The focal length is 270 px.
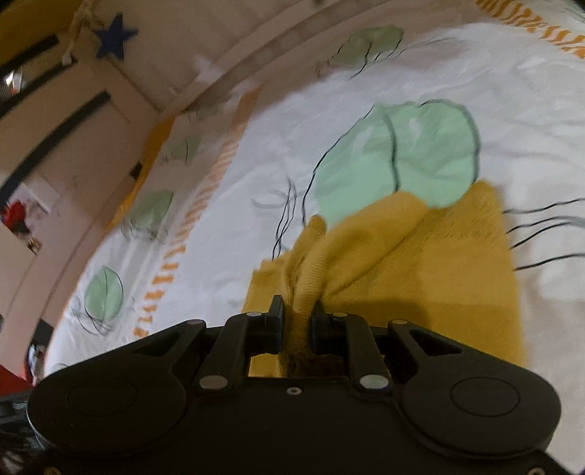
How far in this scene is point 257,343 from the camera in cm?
9.4

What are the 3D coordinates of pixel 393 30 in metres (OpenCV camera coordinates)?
(0.259, -0.554, 0.530)

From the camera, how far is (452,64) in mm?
317

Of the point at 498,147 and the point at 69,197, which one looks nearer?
the point at 498,147

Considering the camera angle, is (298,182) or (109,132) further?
(109,132)

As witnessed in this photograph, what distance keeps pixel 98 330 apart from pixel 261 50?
1.000 meters

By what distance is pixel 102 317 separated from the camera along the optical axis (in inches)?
18.58

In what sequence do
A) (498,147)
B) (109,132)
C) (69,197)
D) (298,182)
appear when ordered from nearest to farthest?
1. (498,147)
2. (298,182)
3. (69,197)
4. (109,132)

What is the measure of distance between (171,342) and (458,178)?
240 mm

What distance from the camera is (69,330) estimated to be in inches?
17.05

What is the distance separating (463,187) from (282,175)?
11.16 inches

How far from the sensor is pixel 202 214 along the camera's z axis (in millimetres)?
517

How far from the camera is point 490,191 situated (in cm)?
15.5

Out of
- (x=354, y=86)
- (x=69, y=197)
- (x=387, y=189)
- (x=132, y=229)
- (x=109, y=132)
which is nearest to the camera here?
(x=387, y=189)

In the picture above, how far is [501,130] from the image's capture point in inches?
7.61

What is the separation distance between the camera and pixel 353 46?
60.5cm

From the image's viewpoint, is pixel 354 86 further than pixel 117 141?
No

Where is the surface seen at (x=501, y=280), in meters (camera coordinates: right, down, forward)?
(0.116, 0.023, 0.121)

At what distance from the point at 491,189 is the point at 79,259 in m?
1.005

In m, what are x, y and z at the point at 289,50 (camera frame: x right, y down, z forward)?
(-0.020, -0.653, 0.784)

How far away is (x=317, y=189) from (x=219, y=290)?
177 millimetres

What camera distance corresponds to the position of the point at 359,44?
58.9 cm

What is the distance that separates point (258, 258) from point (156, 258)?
0.336 metres
